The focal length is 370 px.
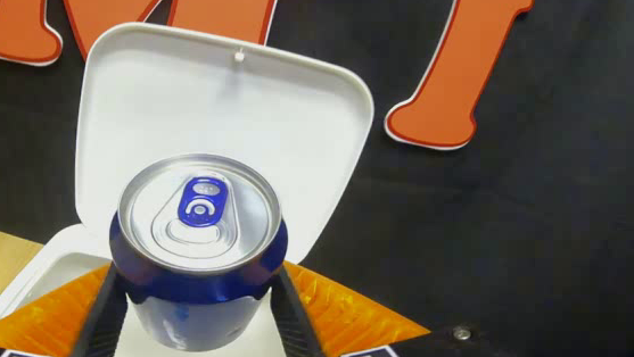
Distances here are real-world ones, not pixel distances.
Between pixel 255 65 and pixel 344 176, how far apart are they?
3.71 inches

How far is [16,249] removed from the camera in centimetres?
42.0

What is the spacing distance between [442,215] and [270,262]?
0.495 metres

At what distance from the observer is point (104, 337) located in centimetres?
9.3

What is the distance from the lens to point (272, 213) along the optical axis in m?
0.113

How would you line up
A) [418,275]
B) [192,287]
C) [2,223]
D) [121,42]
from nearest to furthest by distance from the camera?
[192,287] → [121,42] → [2,223] → [418,275]

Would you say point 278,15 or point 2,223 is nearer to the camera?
point 278,15

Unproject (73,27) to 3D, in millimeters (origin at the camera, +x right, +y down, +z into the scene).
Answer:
(-216, -154, 250)

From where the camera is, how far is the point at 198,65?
0.179 m

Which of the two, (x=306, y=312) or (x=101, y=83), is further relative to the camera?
(x=101, y=83)

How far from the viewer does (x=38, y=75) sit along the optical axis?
0.273m

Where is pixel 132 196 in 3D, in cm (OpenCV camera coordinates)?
(-5.5, 0.8, 10.0)

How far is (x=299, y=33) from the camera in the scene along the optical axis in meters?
0.320

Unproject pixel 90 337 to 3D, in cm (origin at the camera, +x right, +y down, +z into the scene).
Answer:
(-5.8, 5.6, 8.2)

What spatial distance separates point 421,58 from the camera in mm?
375

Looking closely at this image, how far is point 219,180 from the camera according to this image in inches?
4.36

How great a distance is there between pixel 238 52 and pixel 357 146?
93mm

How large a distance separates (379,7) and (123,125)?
27.5cm

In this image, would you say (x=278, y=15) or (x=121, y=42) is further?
(x=278, y=15)

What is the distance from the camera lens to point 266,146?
0.213 meters

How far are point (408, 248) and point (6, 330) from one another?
1.889ft

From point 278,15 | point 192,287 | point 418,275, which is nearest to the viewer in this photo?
point 192,287

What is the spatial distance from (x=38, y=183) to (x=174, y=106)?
0.324 meters
